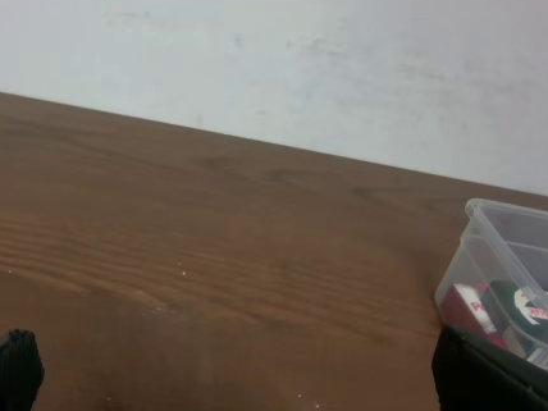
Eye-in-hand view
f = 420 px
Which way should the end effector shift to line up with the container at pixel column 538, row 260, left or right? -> right
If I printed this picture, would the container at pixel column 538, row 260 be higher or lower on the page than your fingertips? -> higher
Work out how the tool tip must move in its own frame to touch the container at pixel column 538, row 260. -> 27.5cm right, 13.4cm down, 23.4cm forward
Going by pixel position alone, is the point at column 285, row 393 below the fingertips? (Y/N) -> Y
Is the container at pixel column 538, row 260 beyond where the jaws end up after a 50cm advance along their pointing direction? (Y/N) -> N
